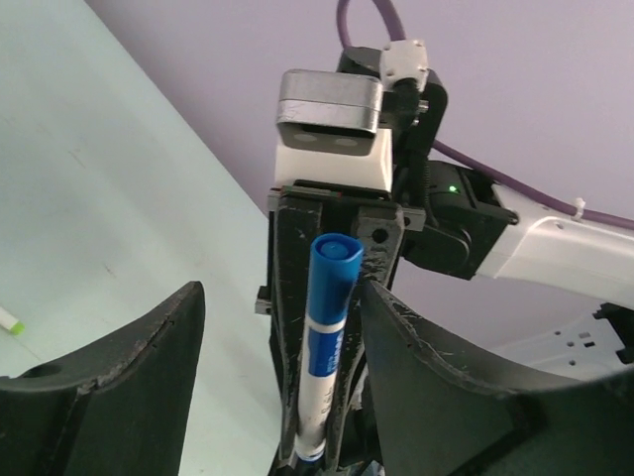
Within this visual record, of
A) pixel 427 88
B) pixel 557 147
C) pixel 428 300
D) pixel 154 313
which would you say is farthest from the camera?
pixel 428 300

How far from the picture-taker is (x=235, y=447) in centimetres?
43.1

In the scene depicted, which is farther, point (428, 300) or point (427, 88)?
point (428, 300)

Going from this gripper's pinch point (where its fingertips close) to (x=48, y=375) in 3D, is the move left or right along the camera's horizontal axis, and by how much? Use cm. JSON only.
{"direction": "left", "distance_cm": 3.3}

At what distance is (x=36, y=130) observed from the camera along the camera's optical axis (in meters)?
0.432

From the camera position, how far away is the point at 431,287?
2.521 ft

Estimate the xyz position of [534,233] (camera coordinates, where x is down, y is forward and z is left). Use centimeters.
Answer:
(-0.3, 29.8, -14.7)

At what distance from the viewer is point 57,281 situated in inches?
14.51

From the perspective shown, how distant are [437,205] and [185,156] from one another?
452 mm

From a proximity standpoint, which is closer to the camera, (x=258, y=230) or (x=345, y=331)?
(x=345, y=331)

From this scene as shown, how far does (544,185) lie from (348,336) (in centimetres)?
57.5

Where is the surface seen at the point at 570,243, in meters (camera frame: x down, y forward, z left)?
(0.004, 0.304, -0.174)

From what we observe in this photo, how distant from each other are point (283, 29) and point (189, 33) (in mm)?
155

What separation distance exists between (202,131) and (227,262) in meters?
0.275

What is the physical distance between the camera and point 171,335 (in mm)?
101

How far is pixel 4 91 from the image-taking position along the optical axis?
0.424 m

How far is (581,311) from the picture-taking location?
0.732 meters

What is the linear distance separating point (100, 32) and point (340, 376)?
2.127 ft

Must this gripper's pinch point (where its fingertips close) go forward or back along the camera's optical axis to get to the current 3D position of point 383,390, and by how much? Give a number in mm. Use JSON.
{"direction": "back", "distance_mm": 37}

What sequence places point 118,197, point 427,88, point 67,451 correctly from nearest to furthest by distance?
point 67,451
point 427,88
point 118,197

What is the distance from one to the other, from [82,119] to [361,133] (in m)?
0.447

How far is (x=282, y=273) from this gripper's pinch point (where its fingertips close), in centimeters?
5.8

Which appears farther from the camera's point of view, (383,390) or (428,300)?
(428,300)

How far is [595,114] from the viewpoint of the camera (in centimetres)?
60.8

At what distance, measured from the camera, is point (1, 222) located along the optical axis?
0.354m

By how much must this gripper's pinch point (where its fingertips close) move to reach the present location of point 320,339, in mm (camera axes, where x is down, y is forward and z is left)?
(20, 10, -13)

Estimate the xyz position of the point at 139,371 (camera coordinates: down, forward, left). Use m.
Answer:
(0.025, 0.079, 0.034)
